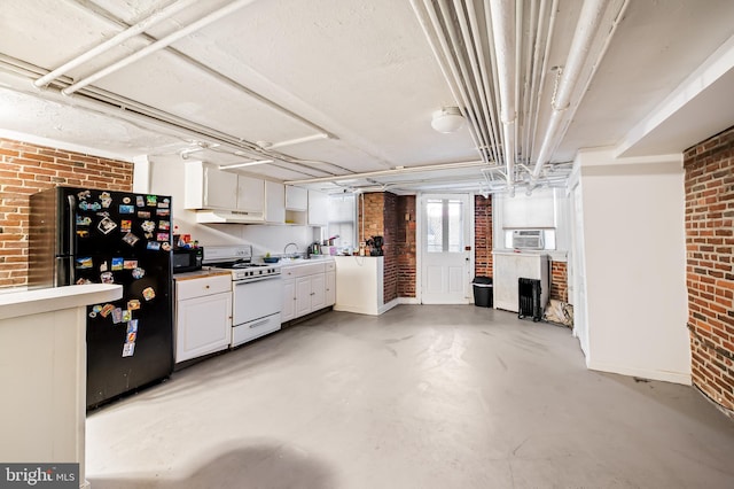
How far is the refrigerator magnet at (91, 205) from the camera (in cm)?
242.6
